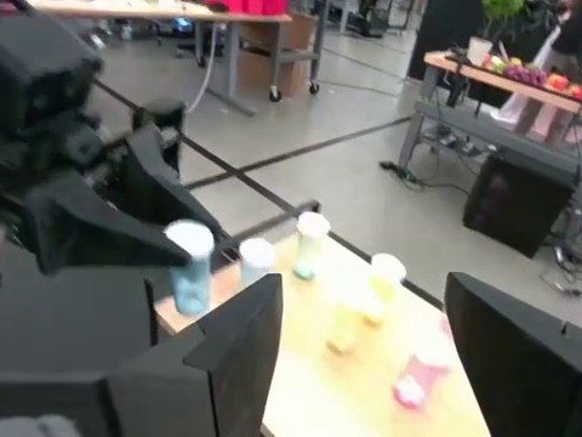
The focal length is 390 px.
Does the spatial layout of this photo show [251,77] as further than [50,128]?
Yes

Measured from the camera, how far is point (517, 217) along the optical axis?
6.969 feet

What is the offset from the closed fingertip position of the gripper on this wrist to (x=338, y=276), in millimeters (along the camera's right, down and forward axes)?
(29, 39, 285)

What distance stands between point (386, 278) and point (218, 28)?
3840 mm

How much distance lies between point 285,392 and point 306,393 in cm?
1.5

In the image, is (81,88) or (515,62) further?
(515,62)

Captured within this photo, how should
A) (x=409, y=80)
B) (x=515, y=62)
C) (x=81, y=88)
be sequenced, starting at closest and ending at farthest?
(x=81, y=88)
(x=515, y=62)
(x=409, y=80)

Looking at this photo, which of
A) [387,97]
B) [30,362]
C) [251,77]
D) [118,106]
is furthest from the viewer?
[387,97]

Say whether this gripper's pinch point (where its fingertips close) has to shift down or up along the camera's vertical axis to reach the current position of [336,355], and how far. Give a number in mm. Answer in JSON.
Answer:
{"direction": "down", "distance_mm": 92}

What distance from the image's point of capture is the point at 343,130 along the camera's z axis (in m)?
3.312

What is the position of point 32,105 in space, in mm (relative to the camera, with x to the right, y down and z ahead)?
(-127, -56, 205)

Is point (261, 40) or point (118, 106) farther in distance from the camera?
point (261, 40)

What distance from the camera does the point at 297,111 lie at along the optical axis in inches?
138.86

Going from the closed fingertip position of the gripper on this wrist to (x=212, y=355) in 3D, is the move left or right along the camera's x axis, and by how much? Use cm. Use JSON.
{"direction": "left", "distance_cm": 3.2}

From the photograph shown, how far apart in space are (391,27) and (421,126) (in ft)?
15.347

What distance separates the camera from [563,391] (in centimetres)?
5.7

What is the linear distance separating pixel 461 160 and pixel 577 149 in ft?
2.906

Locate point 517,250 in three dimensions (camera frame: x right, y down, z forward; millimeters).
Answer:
(1333, 190, 2192)

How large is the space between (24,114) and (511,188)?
2330 millimetres

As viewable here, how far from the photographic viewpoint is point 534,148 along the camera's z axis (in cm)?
208.5

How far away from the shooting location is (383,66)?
5224 millimetres

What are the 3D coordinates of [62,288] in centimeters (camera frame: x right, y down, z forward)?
(-29.0, 8.9, 52.4)

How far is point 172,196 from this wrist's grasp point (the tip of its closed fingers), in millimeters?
174

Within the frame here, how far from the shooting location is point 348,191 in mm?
2511

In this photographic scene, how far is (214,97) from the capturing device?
137.81 inches

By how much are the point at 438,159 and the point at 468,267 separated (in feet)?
4.031

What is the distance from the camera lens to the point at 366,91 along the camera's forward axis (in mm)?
4295
